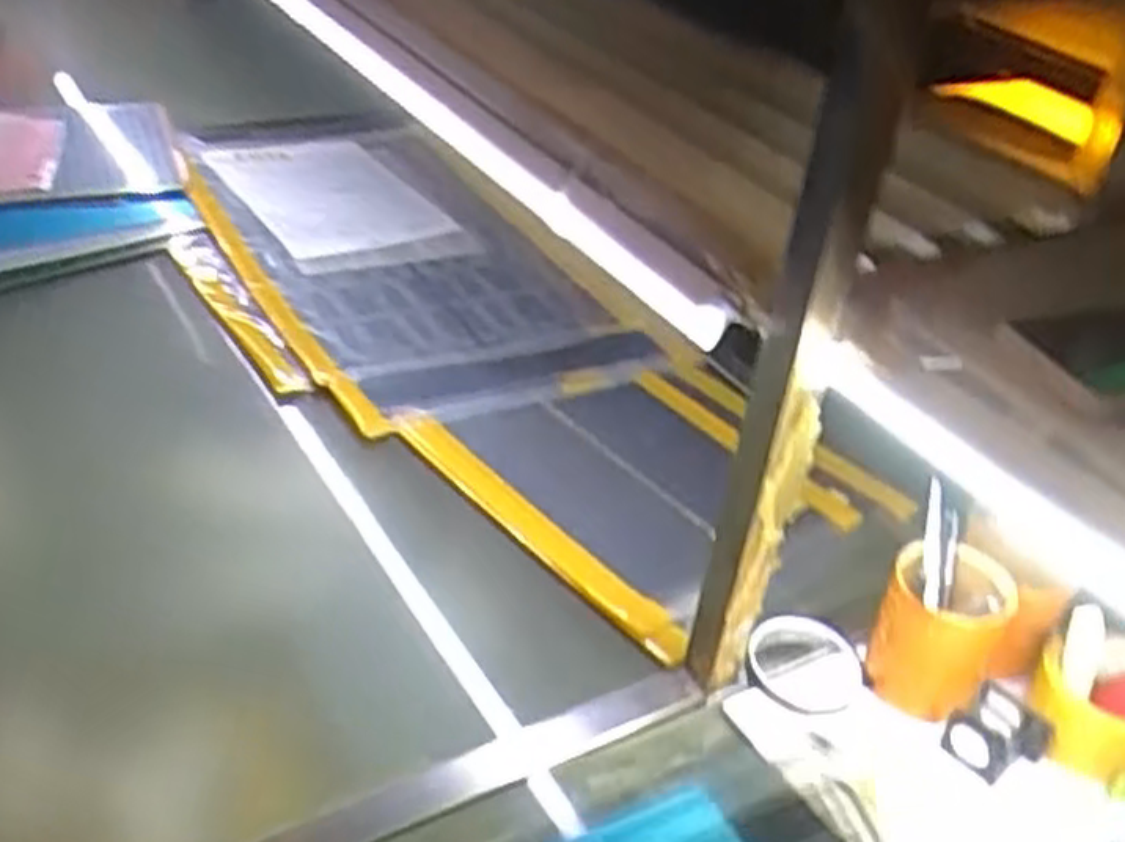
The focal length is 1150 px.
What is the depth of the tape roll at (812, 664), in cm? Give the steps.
Opposite edges: (745, 663), (861, 663)
Actual size ≈ 8.6 cm
Size in the image = 861 − 745 = 116 px
Depth = focal length × actual size / size in the image = 1150 × 8.6 / 116 = 85.3 cm
